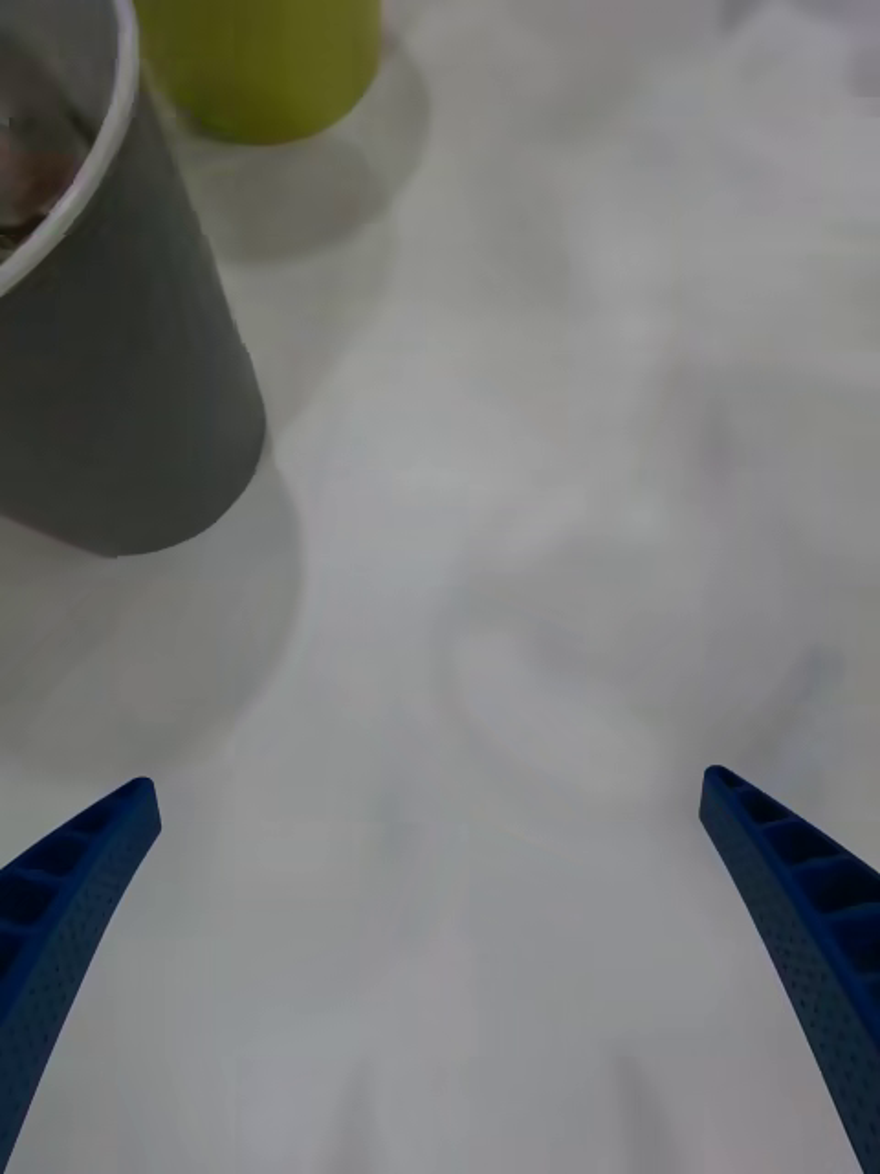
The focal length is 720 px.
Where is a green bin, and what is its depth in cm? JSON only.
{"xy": [266, 65], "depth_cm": 43.3}
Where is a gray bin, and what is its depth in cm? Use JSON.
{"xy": [110, 369], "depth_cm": 25.6}
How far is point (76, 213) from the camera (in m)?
0.203
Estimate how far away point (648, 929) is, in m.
0.352
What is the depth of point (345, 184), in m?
0.474
